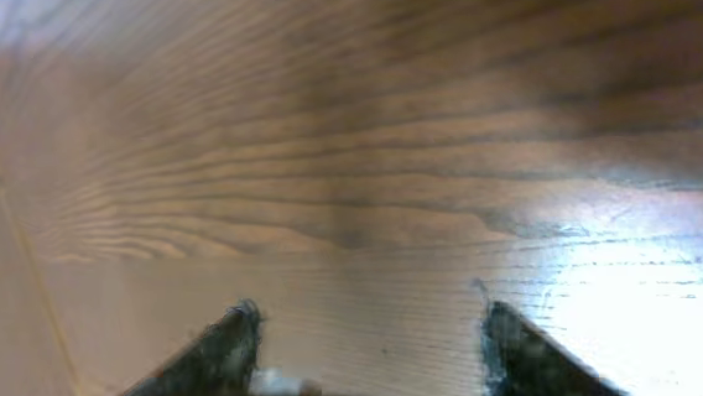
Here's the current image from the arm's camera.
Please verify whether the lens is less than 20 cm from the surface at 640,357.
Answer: Yes
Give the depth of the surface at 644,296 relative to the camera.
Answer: 12.7 cm
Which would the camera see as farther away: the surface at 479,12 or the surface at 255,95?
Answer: The surface at 255,95
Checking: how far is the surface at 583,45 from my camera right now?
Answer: 12.0 cm
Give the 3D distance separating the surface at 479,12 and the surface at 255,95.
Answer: 12.5 cm
